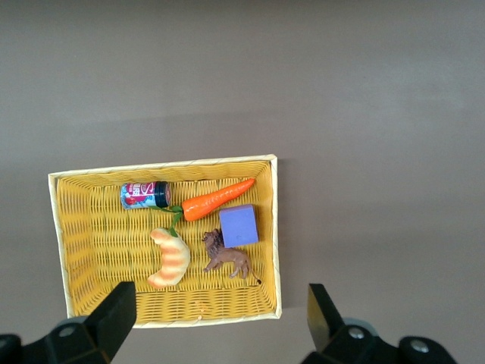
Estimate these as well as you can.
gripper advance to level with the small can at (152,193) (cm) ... 35
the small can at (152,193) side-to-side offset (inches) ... left 6
